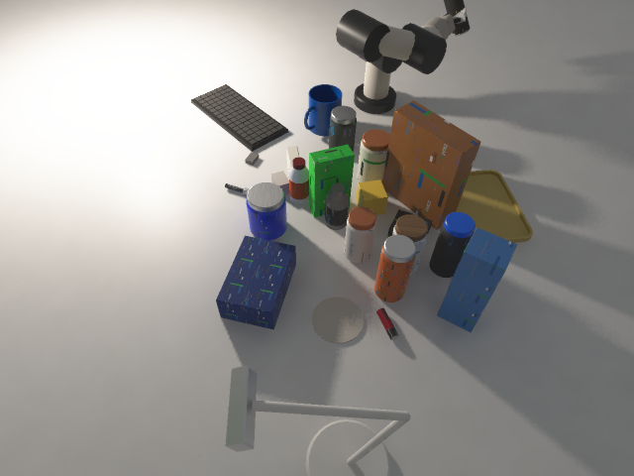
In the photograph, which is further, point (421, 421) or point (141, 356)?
point (141, 356)

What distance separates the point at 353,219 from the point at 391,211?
218 mm

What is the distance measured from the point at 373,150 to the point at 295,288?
37.5 centimetres

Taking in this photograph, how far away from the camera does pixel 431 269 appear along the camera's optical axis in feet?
3.33

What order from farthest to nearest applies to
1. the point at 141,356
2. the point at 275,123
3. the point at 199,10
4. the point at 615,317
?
1. the point at 199,10
2. the point at 275,123
3. the point at 615,317
4. the point at 141,356

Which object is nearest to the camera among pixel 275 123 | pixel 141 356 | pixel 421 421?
pixel 421 421

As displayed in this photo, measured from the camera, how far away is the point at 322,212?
43.76 inches

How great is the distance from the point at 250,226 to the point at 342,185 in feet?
0.75

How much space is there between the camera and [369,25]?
1153mm

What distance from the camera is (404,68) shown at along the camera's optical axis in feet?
5.08

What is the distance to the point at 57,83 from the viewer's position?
57.49 inches

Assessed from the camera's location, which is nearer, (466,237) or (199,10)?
(466,237)

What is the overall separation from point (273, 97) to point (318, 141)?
0.816 ft

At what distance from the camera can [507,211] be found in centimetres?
113.5

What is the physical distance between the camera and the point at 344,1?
1866 mm

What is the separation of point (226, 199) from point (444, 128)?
1.765ft

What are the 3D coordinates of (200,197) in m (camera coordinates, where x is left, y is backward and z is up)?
(0.288, -1.152, 0.099)

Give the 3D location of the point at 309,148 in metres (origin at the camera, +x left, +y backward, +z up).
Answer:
(0.020, -1.280, 0.247)

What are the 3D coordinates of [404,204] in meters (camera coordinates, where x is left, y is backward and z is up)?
(-0.216, -1.145, 0.082)

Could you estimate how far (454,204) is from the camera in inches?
42.06

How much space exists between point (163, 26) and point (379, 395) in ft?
5.01

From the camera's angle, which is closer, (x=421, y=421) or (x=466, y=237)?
(x=421, y=421)

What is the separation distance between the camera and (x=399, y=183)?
112.0 centimetres
